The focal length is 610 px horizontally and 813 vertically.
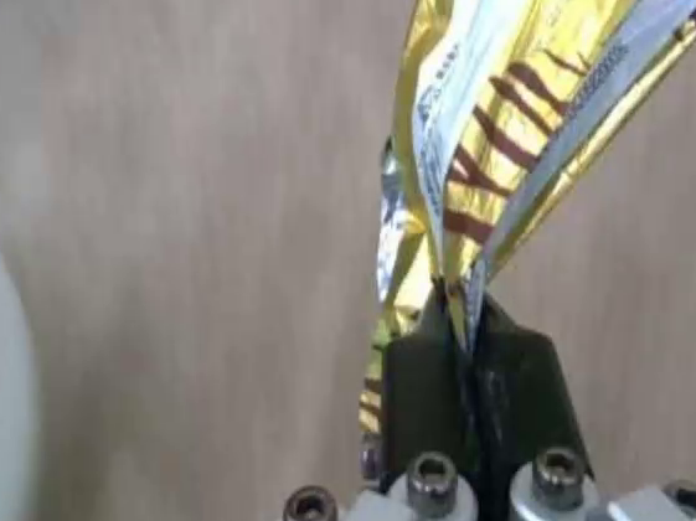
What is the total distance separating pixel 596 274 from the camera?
1.299ft

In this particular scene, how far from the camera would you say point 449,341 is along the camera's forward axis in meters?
0.13

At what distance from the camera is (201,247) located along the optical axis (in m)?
0.49

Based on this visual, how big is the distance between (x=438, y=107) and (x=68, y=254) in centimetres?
45.7

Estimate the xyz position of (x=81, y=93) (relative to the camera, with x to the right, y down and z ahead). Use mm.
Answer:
(-248, -116, 601)

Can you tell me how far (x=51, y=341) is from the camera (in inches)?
18.97

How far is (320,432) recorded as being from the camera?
396 mm

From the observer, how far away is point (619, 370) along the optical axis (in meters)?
0.36

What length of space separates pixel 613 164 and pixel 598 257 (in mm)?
62

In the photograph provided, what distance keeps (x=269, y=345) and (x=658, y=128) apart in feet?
1.00

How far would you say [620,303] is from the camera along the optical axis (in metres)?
0.38

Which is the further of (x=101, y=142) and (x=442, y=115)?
(x=101, y=142)

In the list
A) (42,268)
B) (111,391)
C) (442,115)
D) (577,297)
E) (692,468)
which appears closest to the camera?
(442,115)

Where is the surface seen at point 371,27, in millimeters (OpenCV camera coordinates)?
(23, -153, 548)

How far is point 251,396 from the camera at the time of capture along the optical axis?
420mm

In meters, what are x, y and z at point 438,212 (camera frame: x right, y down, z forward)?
(0.020, -0.008, 0.130)

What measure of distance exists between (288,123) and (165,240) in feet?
0.40

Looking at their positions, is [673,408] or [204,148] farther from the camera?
[204,148]

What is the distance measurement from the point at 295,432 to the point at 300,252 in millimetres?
108

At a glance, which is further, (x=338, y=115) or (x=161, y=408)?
(x=338, y=115)

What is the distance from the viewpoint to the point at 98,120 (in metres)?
0.58

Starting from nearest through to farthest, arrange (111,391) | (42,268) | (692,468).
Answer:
(692,468), (111,391), (42,268)

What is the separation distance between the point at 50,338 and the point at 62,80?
223mm
